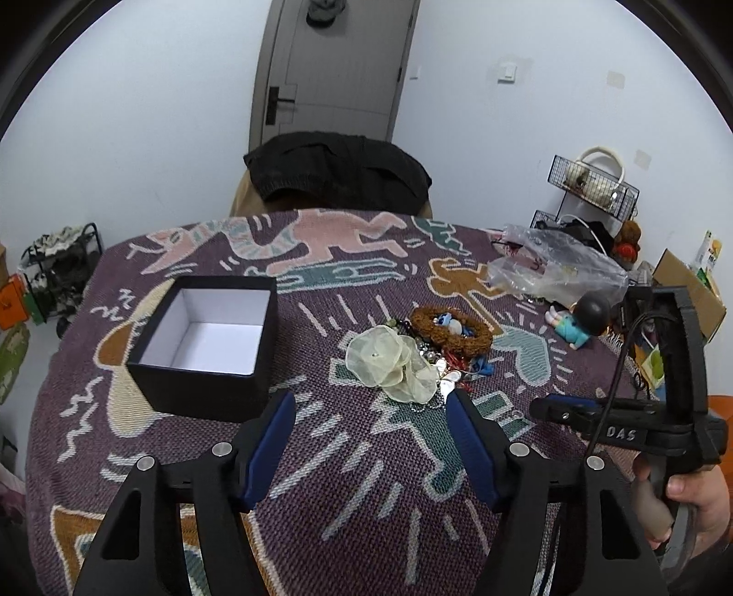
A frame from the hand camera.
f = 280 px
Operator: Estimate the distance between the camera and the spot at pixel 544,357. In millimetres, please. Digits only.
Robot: 312
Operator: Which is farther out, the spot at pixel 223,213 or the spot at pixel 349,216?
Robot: spot at pixel 223,213
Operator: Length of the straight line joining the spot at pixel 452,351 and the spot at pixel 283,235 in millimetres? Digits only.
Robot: 324
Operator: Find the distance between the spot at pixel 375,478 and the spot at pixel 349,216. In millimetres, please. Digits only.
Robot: 417
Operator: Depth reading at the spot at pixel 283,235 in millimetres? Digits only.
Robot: 432
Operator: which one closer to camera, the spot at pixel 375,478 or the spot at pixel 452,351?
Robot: spot at pixel 375,478
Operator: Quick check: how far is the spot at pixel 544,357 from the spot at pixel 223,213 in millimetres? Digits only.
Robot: 1732
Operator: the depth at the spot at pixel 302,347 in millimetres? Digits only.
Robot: 267
